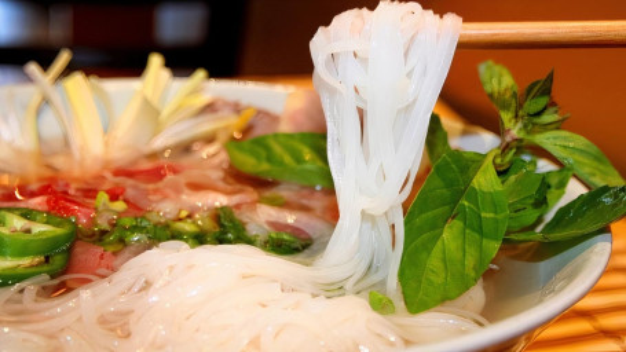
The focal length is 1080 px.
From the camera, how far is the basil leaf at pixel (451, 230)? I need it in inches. Estimated at 13.8 inches.
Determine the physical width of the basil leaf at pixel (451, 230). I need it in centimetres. Something like 3.2 centimetres.
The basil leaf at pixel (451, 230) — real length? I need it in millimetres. 55 millimetres end to end.
